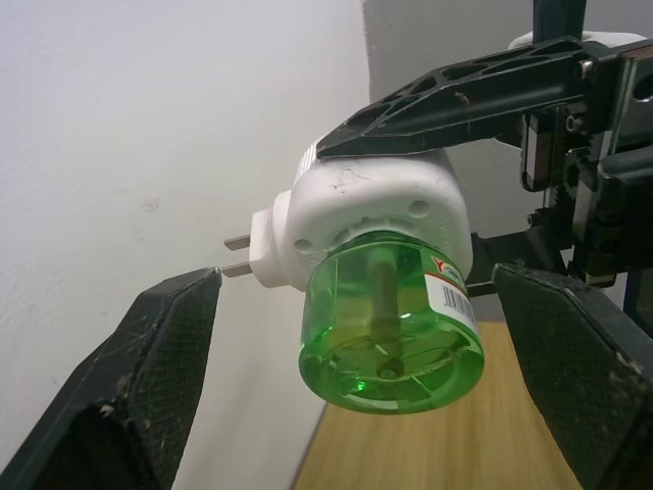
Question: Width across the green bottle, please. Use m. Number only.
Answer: 0.040

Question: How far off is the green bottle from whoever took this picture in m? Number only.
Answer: 0.088

